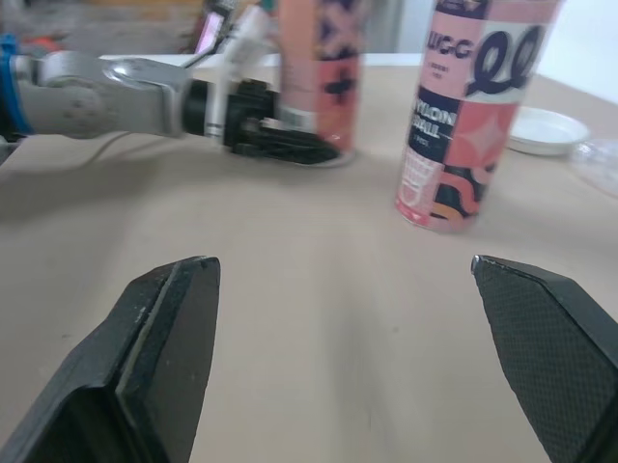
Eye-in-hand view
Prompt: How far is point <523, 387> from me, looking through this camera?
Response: 0.079 metres.

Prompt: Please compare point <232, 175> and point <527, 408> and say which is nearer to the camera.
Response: Point <527, 408>.

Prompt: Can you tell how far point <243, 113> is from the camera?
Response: 0.324 metres.

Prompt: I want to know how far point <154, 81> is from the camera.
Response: 0.313 metres.

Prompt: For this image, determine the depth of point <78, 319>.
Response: 0.194 metres.

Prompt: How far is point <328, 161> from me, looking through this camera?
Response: 0.345 metres.

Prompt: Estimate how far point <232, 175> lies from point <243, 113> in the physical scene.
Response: 0.054 metres.

